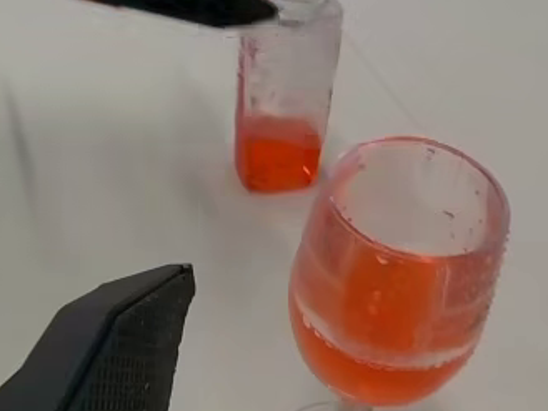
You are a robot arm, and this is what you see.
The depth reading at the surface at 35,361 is 0.072 metres.
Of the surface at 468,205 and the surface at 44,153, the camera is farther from the surface at 44,153.
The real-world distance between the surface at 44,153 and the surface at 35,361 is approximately 0.406 metres.
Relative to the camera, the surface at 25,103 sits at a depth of 0.493 metres.
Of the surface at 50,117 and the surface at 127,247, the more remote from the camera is the surface at 50,117.
